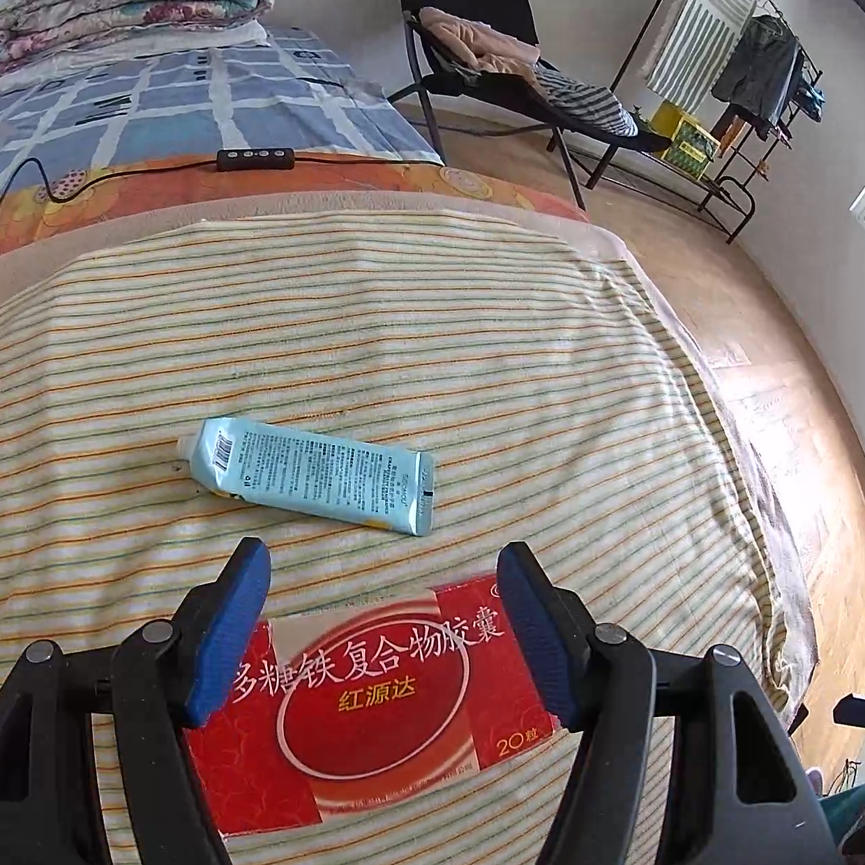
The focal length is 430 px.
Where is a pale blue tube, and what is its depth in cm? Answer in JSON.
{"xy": [241, 458], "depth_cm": 16.5}
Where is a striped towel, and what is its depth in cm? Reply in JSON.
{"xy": [43, 505], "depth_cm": 13.9}
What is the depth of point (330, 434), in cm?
18.9
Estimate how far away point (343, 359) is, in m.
0.210
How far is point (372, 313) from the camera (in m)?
0.226
